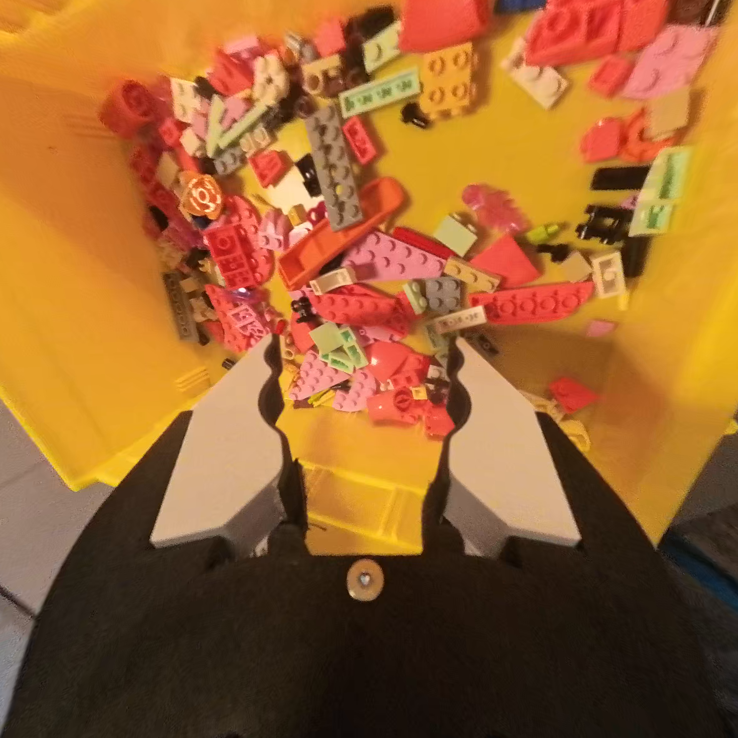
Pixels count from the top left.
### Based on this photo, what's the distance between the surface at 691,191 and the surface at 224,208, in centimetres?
approximately 19.5 cm

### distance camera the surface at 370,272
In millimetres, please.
approximately 154 mm

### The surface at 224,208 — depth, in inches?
approximately 6.6 in

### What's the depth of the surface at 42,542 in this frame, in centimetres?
approximately 187.5 cm

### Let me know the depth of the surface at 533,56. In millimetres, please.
approximately 98 mm

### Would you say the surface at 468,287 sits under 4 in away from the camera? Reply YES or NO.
NO

